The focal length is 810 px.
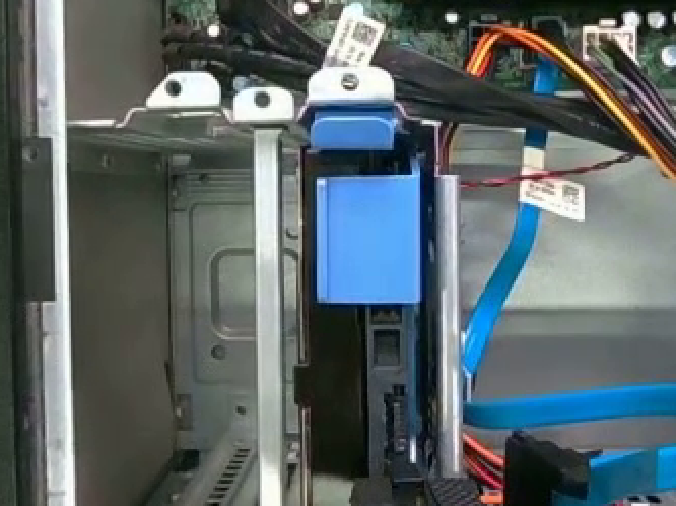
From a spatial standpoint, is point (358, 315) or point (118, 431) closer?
point (358, 315)

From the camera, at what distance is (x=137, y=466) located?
0.868 feet

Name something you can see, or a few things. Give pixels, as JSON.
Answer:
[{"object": "blue ribbon cable", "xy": [610, 405]}]

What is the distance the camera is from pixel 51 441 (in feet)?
0.532

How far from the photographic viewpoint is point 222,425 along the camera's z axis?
32.5 centimetres

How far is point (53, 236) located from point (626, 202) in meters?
0.231

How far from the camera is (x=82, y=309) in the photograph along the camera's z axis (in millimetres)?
217

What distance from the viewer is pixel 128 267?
10.41 inches

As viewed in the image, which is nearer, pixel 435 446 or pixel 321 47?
pixel 435 446

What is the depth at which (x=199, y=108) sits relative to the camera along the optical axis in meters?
0.164

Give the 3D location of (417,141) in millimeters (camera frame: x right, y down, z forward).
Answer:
(17, -24, 170)

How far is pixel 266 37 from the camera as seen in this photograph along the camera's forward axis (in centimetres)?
24.7

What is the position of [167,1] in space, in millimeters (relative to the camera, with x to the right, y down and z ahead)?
(-63, -94, 296)

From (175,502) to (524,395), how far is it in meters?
0.142

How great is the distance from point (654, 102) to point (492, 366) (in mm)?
127

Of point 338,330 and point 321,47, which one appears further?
point 321,47

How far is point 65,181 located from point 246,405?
7.18 inches

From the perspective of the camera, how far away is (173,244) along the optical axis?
32.1 cm
